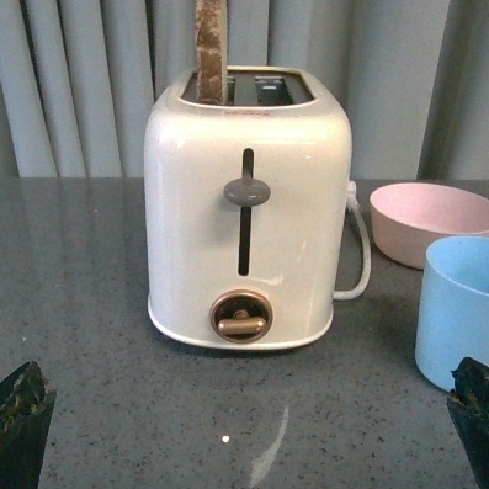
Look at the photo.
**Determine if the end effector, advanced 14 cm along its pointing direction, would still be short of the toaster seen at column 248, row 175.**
yes

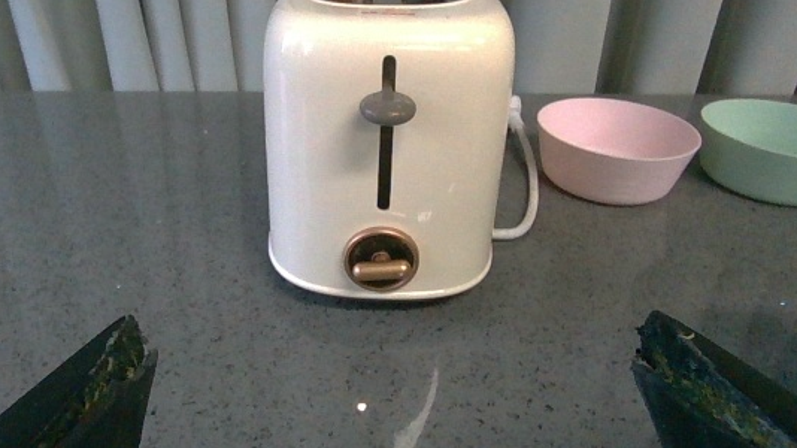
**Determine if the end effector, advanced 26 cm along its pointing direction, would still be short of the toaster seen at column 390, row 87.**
no

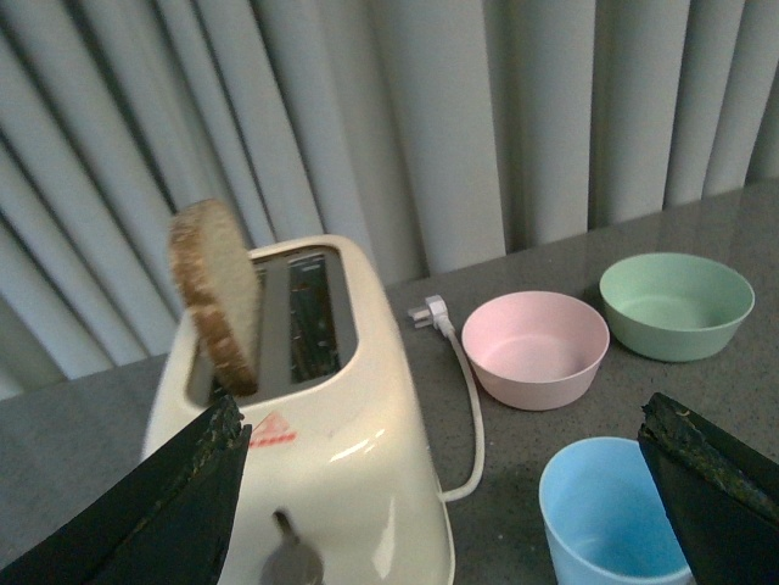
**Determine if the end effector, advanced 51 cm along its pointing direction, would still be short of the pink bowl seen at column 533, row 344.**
no

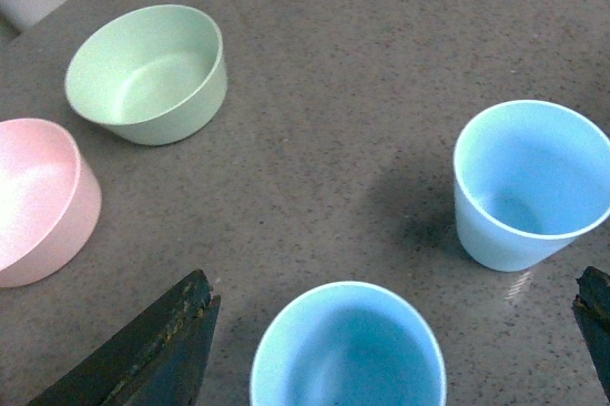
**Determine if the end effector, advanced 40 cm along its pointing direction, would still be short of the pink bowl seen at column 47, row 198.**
no

